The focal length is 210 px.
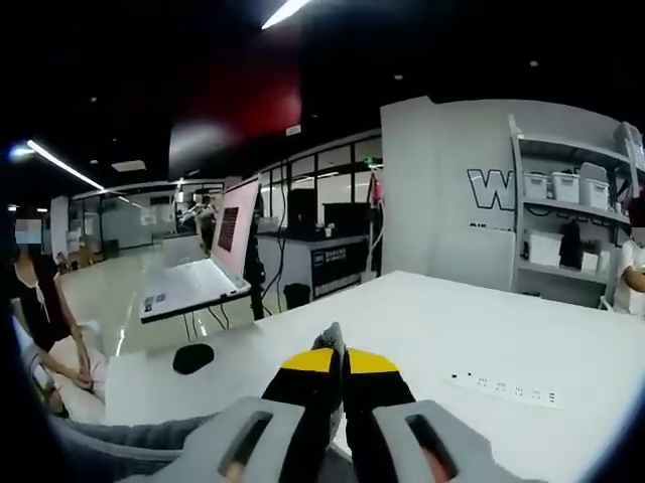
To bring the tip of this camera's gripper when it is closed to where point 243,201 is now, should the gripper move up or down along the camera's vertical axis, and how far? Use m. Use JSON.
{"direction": "up", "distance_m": 0.173}

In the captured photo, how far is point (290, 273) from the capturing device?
2365mm

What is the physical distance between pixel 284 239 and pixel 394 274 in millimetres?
1637

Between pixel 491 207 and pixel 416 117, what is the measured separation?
146.8 centimetres

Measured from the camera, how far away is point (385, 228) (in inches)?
107.89

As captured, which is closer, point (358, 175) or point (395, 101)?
point (395, 101)

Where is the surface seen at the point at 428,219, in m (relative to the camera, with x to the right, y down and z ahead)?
(1.134, -0.376, 2.369)

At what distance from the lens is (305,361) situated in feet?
0.30

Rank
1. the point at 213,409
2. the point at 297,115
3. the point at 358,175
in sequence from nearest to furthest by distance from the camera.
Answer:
the point at 213,409 → the point at 297,115 → the point at 358,175

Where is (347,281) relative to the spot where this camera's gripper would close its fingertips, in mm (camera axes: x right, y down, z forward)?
(140, 305, 2392)

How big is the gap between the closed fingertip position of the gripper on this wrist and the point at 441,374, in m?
0.31

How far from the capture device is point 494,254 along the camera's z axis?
0.79 meters

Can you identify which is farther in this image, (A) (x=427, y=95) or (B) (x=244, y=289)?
(A) (x=427, y=95)

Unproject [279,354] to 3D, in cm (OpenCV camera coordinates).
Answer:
(-11.2, 21.3, 38.9)

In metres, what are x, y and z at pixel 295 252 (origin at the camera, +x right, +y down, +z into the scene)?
(-0.412, 0.011, 2.249)

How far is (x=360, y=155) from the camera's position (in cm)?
353.2

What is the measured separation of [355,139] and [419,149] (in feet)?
5.36

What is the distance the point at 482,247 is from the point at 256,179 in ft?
3.16

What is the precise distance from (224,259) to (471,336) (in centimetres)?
65.8

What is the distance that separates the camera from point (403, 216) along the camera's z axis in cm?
257.2

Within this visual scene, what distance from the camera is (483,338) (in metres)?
0.39

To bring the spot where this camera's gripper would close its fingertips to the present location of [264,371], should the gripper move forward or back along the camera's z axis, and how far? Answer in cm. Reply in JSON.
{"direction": "forward", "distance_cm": 20.6}

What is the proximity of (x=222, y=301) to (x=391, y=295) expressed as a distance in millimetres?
538

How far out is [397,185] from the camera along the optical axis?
2.57 meters

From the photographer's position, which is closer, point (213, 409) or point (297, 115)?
point (213, 409)

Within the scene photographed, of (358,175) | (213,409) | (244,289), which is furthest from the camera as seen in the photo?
(358,175)

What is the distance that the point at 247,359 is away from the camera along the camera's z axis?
363 millimetres
